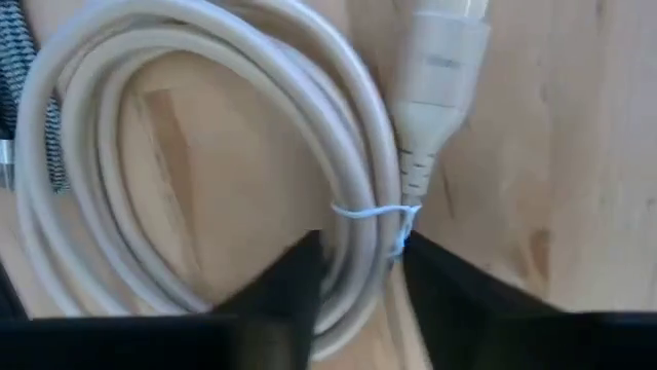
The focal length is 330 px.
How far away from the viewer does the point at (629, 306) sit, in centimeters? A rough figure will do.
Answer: Its depth is about 9 cm.
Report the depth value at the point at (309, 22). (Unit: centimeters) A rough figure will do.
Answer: The camera is 8 cm from the point at (309, 22).
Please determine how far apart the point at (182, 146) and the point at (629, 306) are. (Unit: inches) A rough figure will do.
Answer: Estimated: 6 in.
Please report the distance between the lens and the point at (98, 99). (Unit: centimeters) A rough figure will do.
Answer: Roughly 10 cm from the viewpoint.
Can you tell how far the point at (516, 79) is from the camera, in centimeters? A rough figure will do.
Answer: 8 cm from the camera.
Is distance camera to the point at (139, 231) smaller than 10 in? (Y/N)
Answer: Y
